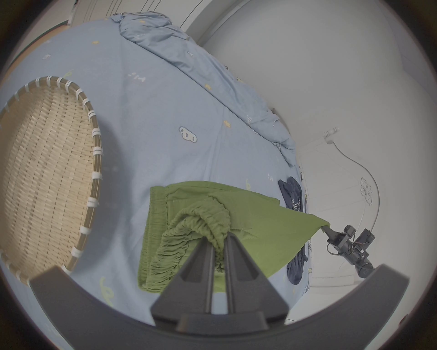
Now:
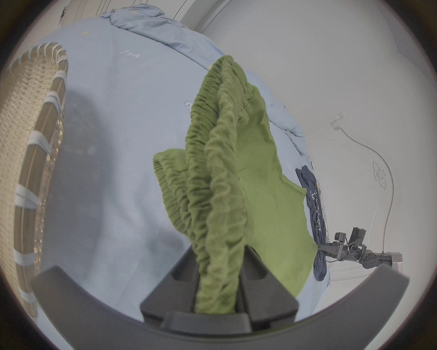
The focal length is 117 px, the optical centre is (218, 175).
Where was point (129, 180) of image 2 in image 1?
[140, 189]
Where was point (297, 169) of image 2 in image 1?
[280, 181]
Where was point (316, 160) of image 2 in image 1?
[305, 171]
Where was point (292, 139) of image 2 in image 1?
[282, 151]
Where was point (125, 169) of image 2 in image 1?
[138, 182]
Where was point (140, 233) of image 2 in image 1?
[145, 221]
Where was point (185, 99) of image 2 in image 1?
[180, 124]
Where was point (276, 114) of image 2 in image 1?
[266, 129]
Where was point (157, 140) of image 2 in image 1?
[158, 162]
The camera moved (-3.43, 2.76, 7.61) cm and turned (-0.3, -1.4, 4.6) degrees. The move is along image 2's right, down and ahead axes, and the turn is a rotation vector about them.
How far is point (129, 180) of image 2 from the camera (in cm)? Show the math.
Match in image 1: (140, 189)
Lens distortion: too large to triangulate
Depth by eye ≈ 10.2 cm
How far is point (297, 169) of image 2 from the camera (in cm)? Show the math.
Match in image 1: (280, 181)
Lens distortion: too large to triangulate
Depth by eye ≈ 48.9 cm
